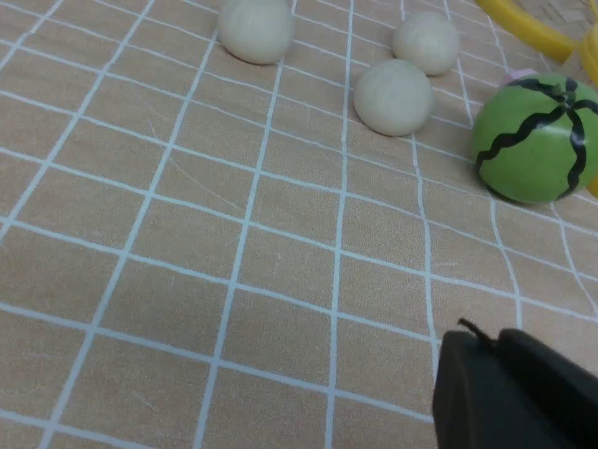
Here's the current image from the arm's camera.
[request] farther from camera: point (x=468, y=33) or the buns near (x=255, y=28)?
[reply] Point (x=468, y=33)
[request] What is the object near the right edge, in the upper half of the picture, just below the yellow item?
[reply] A green ball-like object with dark stripes, resembling a watermelon
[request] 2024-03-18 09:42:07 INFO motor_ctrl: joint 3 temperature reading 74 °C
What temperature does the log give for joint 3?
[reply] 74 °C
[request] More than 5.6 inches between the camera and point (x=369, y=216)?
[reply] Yes
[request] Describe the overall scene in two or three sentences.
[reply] A tan surface marked with a grid of pale lines fills most of the view. Several whitish rounded objects sit near the top, with a green, dark-striped round object and something yellow at the upper right. A dark, blurry shape pokes in at the bottom right corner.
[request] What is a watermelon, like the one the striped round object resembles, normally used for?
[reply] It is normally eaten as a sweet, juicy fruit.
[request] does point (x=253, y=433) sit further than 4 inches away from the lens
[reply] Yes
